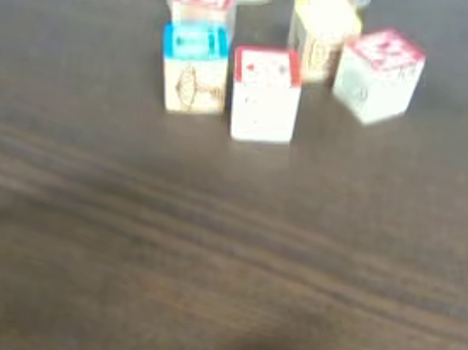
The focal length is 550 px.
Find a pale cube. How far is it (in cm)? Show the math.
Location: (380, 68)
Edges: (359, 120), (394, 31)
Apparent size = sqrt((394 - 359)^2 + (120 - 31)^2) = 96 px
Physical size ≈ 4.9 cm
Depth = focal length * physical size / apparent size = 550 * 4.9 / 96 = 28.1 cm
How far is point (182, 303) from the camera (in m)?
0.21
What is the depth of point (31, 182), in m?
0.24
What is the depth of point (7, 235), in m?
0.22
